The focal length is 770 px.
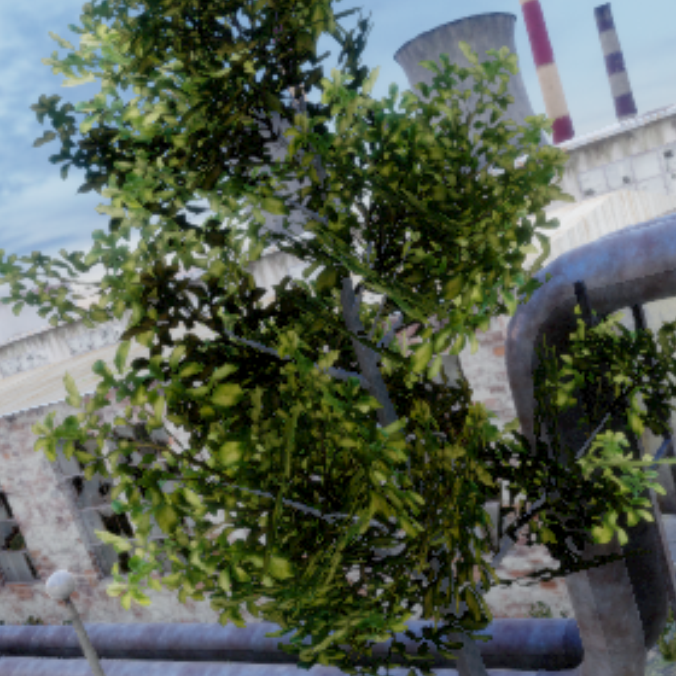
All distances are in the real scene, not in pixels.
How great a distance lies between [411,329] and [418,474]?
5.70 m

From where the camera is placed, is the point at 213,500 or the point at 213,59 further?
the point at 213,59

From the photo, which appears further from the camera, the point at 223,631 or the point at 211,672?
the point at 223,631

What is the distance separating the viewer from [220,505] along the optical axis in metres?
4.75

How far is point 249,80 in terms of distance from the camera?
4.88 metres

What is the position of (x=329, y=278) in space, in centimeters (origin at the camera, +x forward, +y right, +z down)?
(525, -2, -38)

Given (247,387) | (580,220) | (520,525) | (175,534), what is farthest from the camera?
(580,220)

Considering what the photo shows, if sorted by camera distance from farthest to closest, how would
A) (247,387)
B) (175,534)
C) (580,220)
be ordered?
(580,220) > (247,387) > (175,534)

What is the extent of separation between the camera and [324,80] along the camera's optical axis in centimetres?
512

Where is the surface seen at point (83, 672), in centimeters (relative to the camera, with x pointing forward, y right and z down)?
(1192, -374, 506)

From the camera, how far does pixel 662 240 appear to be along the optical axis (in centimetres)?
558

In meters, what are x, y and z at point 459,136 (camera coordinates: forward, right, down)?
(5.76, 0.93, -1.47)

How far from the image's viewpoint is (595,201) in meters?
14.3

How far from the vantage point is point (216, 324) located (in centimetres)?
585

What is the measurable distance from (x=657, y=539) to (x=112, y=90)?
17.8ft

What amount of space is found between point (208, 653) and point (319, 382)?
863cm

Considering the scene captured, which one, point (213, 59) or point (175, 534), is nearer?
point (175, 534)

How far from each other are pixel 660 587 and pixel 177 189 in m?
5.90

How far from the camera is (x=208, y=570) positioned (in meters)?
4.19

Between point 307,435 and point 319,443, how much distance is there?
1.41ft

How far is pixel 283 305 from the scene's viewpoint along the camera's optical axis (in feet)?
19.8

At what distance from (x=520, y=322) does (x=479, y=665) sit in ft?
9.54

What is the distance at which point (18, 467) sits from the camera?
1749 centimetres
